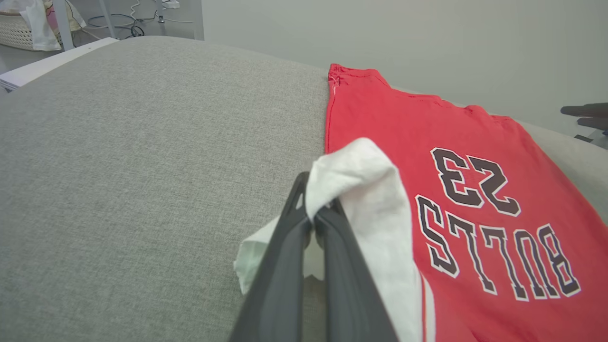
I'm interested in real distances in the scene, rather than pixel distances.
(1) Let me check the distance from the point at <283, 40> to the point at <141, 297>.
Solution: ~24.4 in
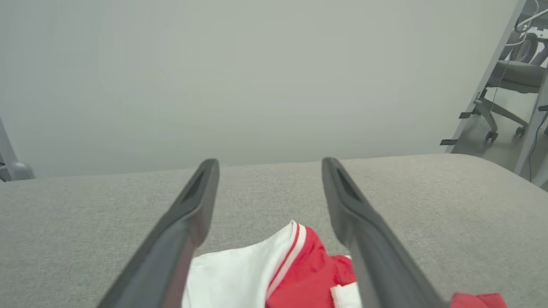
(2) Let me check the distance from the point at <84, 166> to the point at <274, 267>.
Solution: ~22.6 in
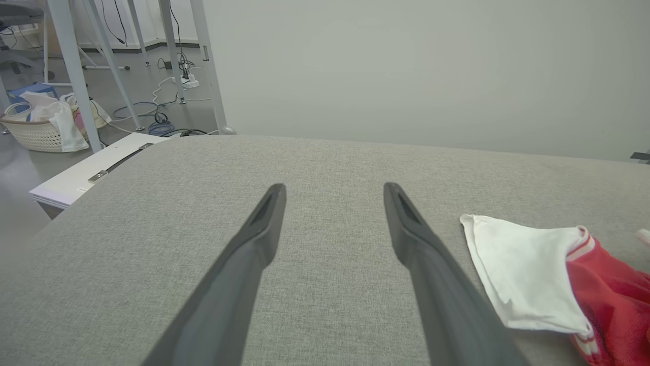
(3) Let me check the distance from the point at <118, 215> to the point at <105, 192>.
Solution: ~2.8 in
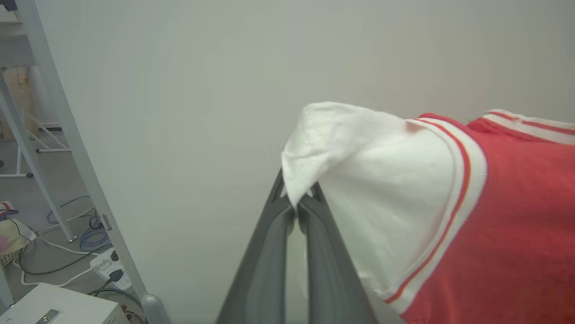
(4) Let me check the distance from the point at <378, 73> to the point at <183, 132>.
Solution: ~9.7 in
